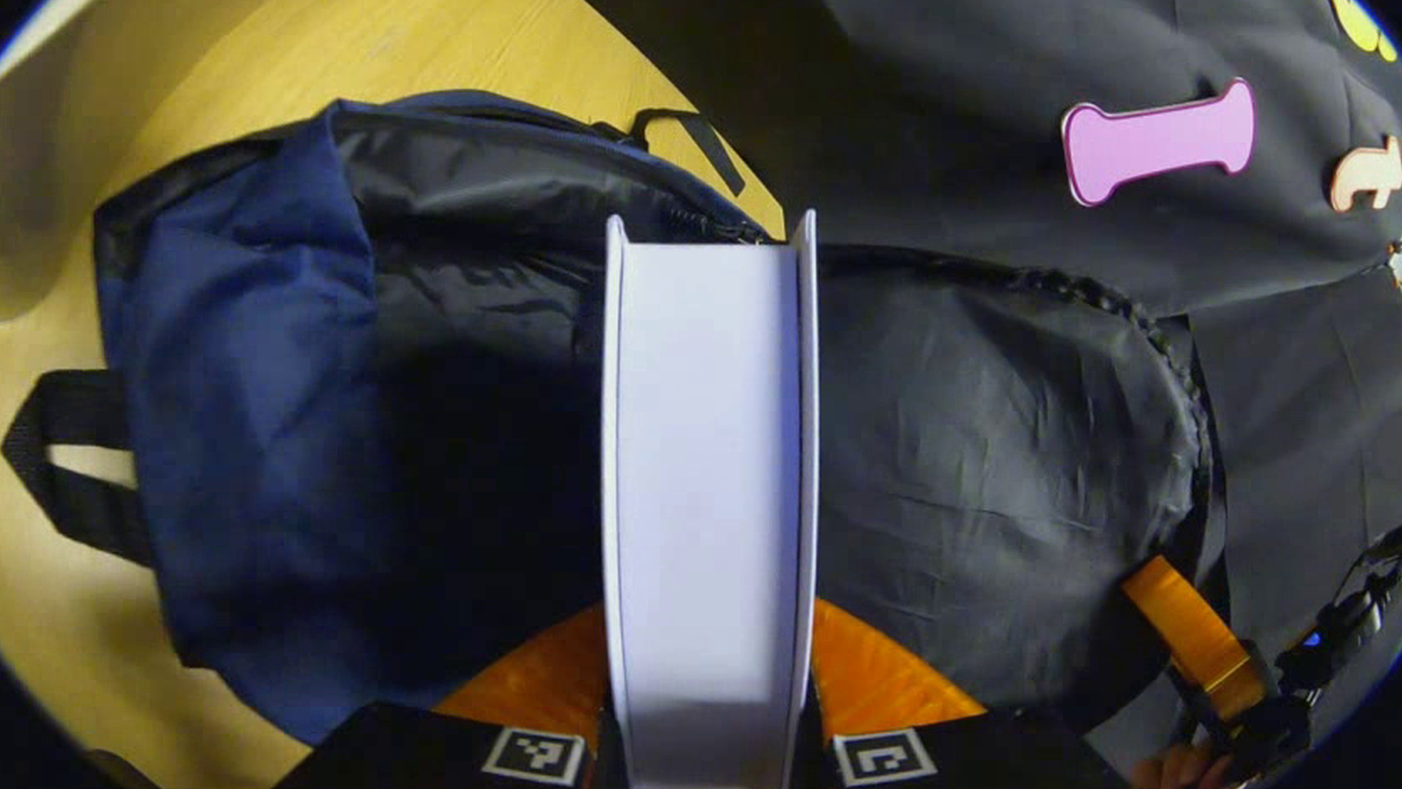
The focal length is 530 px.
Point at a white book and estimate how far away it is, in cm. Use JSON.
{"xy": [711, 438], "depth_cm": 10.0}
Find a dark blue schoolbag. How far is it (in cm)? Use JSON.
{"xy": [259, 388], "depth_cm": 12.5}
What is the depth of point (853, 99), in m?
0.44
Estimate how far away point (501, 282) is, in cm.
22.9
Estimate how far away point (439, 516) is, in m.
0.18
